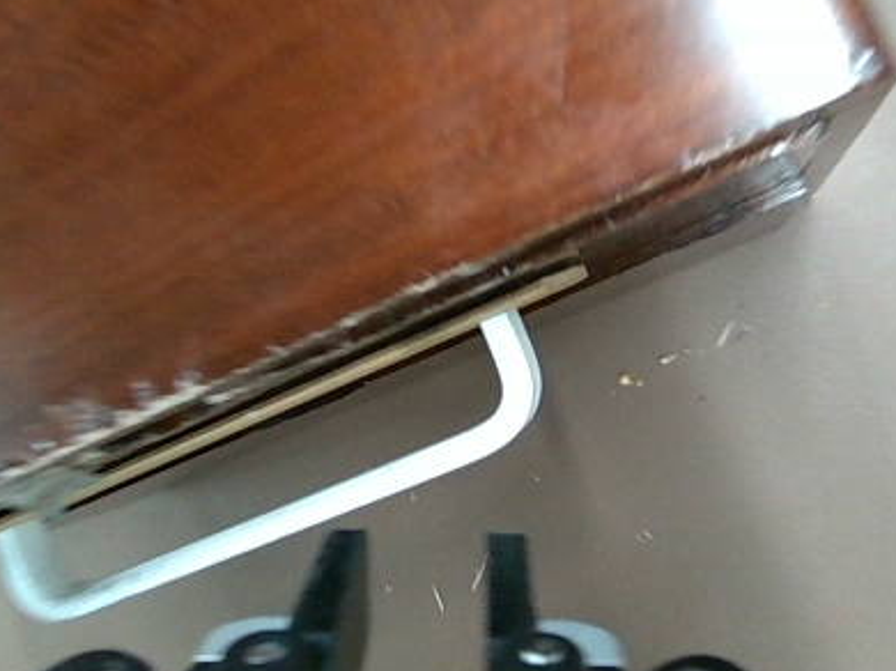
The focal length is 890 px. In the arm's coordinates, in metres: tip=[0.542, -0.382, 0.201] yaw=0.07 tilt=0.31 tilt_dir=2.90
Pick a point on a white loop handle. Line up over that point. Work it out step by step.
White loop handle: pixel (47, 594)
Going straight down, the gripper lands at: (599, 401)
Error right in the image ≈ -0.132 m
Error up in the image ≈ -0.033 m
Image right, in the arm's axes = (cos(yaw), sin(yaw)) = (cos(0.07), sin(0.07)) = (0.998, 0.070)
Image up, in the arm's axes = (-sin(yaw), cos(yaw)) = (-0.070, 0.998)
Move = error right * image right + error up * image up = -0.132 * (0.998, 0.070) + (-0.033) * (-0.070, 0.998) = (-0.129, -0.042) m
Target = tip + move = (0.542, -0.382) + (-0.129, -0.042) = (0.413, -0.424) m
Length of the move = sqrt((-0.129)^2 + (-0.042)^2) = 0.136 m
Lined up already (within 0.02 m)? 0.136 >= 0.02, so no
